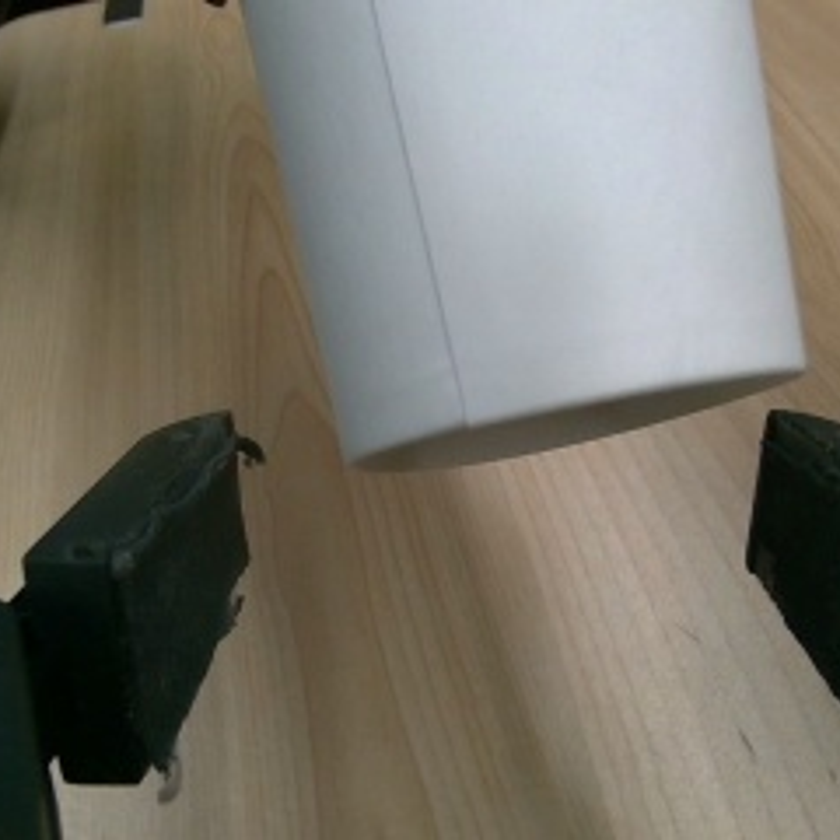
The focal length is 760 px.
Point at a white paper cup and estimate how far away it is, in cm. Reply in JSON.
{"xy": [526, 145], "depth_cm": 8.8}
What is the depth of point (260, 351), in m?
0.24
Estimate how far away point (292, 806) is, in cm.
16.2
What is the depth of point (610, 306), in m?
0.09
